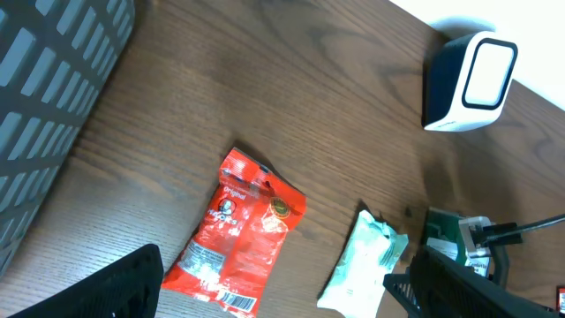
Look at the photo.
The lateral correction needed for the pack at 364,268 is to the right.
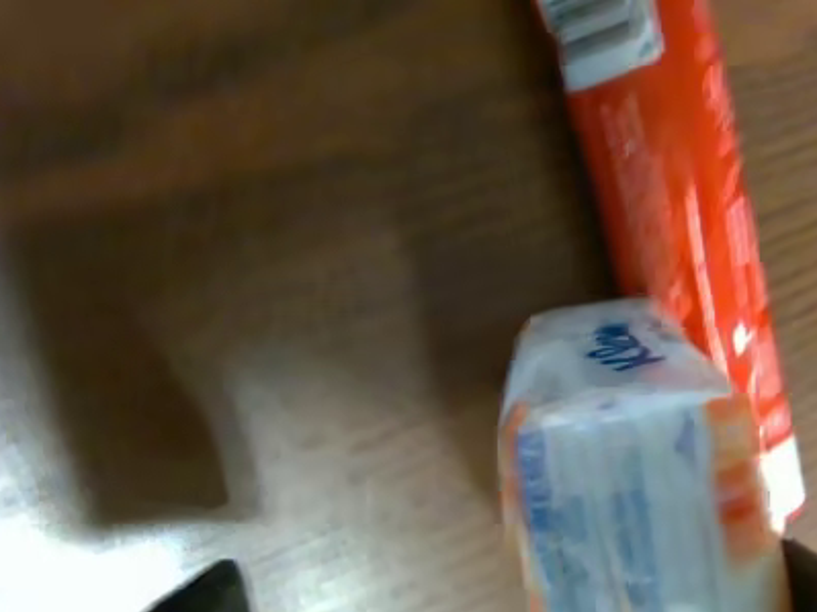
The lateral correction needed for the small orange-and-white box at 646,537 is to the right.
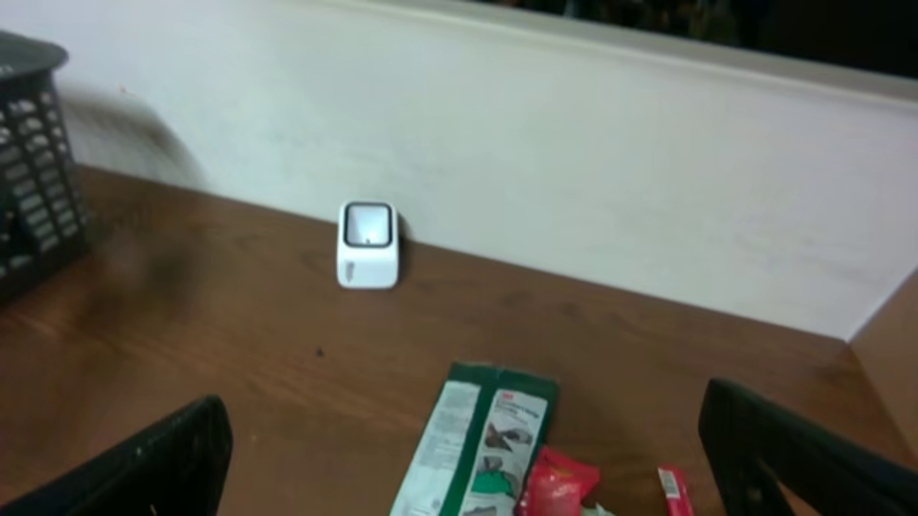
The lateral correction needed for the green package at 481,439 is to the right.
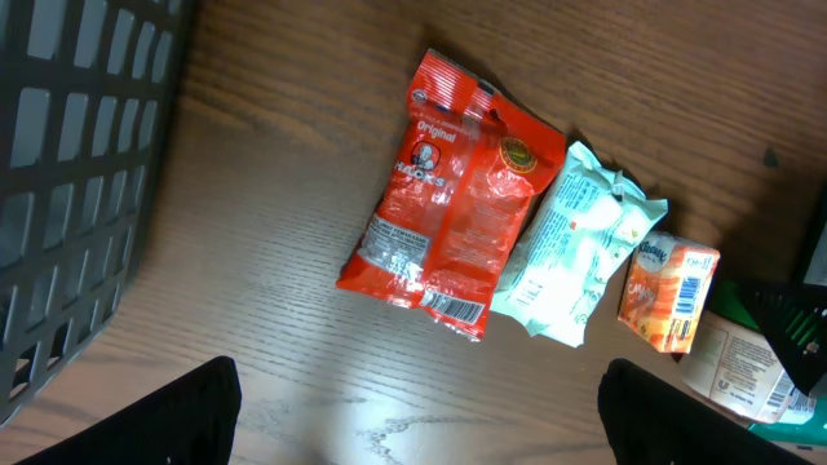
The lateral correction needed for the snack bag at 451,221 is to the right.
